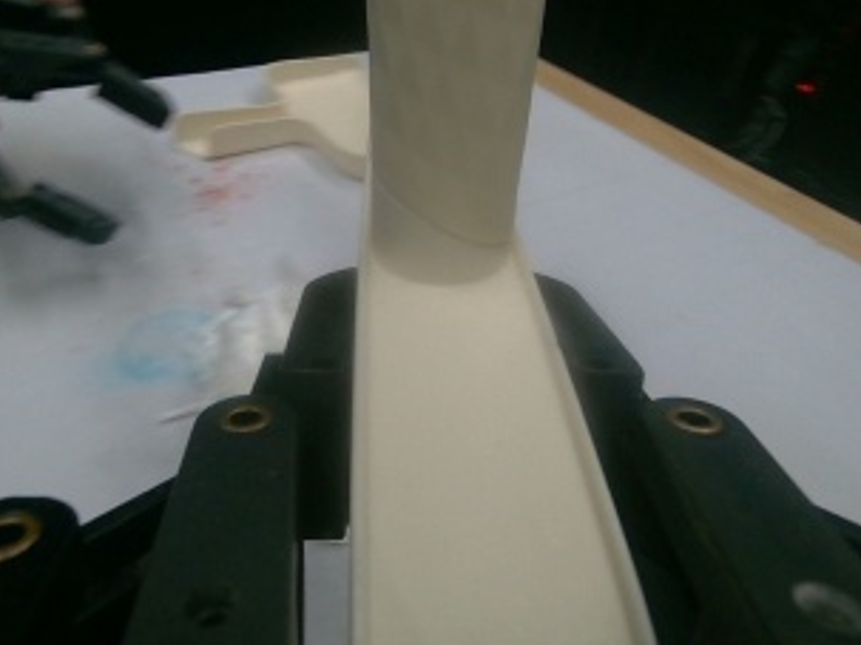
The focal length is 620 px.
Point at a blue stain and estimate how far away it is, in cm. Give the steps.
Pixel: (166, 350)
Edges: (120, 346), (214, 346)
Span in pixels = 214 − 120 = 94 px
True span ≈ 4.1 cm
Distance = focal length × true span / span in pixels = 620 × 4.1 / 94 = 27.0 cm
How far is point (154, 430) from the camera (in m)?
0.241
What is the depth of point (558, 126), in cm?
49.4
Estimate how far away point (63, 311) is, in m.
0.287
